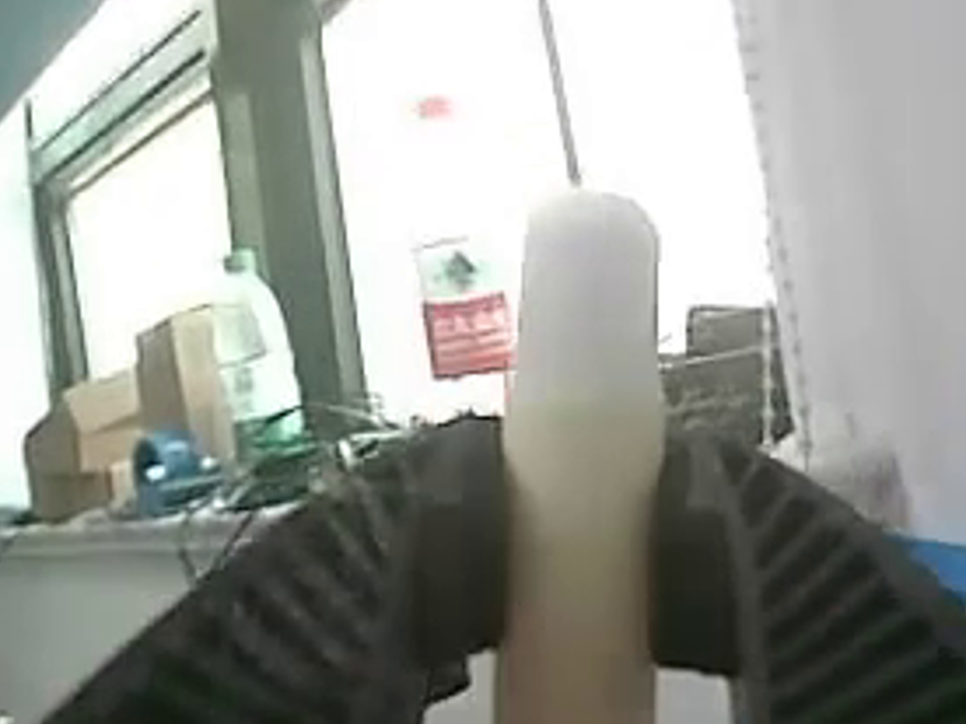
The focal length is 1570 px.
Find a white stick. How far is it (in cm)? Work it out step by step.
Position in the image: (582, 431)
Opposite edges: (510, 590), (646, 593)
Size in the image = √((646 − 510)² + (593 − 590)²) = 136 px
True size ≈ 1.1 cm
Distance from the camera = focal length × true size / size in the image = 1570 × 1.1 / 136 = 12.7 cm
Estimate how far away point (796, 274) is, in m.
0.73
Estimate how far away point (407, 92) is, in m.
1.39
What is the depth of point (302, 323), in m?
1.63
